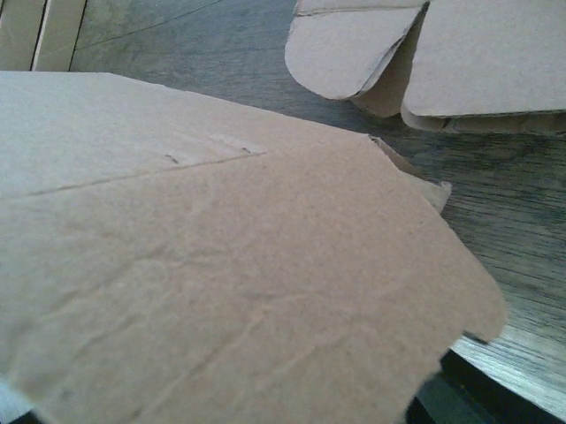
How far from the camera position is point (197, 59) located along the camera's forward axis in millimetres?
232

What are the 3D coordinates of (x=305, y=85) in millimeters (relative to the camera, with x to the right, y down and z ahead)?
(9, -48, 129)

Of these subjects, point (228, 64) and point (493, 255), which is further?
point (228, 64)

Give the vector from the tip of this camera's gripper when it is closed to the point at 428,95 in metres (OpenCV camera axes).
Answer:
(0.043, -0.070, 0.008)

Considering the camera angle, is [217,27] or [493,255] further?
[217,27]

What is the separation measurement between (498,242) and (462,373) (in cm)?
7.0

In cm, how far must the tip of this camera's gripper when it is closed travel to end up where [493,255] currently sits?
7.5

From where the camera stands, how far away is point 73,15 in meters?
0.37

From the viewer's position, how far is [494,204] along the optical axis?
0.381 feet

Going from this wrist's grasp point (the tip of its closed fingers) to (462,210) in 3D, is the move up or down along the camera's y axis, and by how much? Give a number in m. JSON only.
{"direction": "up", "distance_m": 0.035}

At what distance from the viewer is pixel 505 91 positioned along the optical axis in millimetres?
89

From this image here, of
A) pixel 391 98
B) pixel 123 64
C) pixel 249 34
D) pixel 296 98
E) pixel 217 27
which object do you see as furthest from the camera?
pixel 123 64

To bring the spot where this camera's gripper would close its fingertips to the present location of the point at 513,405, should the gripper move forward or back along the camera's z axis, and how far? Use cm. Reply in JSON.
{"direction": "back", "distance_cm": 4.4}

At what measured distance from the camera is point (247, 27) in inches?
7.99

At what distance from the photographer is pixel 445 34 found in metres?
0.11

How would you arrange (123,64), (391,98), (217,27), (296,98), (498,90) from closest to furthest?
(498,90), (391,98), (296,98), (217,27), (123,64)

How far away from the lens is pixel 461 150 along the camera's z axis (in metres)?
0.12

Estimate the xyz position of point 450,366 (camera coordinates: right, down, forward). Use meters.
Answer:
(0.032, 0.029, 0.064)

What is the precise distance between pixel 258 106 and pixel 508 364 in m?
0.16

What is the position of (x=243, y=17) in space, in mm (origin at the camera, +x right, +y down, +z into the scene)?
(-23, -117, 206)

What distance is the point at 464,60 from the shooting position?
10.3 centimetres

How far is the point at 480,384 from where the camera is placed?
0.06m

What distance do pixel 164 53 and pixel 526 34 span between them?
0.24m

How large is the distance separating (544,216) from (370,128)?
0.07 meters

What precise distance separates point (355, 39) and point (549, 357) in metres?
0.13

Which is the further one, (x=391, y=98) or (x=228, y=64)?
(x=228, y=64)

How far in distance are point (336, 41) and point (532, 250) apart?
103mm
